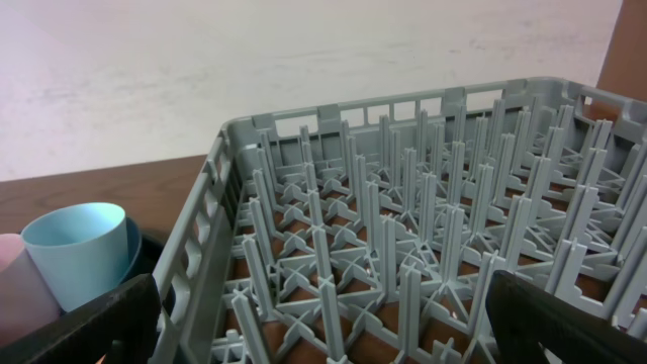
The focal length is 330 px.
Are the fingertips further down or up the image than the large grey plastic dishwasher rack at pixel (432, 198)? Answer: In the image, the fingertips appear further down.
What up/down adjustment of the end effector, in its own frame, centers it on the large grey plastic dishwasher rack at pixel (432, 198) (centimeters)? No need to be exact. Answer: You'd move 8 centimeters down.
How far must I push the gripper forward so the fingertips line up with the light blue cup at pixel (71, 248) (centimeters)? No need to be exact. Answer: Estimated 14 centimeters.
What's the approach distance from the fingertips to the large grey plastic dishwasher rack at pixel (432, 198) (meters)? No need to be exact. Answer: Approx. 0.21 meters.
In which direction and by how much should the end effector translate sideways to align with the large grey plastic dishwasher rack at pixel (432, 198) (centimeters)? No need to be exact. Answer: 11 centimeters to the right, approximately.
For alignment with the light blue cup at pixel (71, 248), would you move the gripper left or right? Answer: My answer: left.
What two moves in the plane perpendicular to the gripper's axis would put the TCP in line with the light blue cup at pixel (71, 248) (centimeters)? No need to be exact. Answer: Move 20 centimeters to the left and 8 centimeters down.
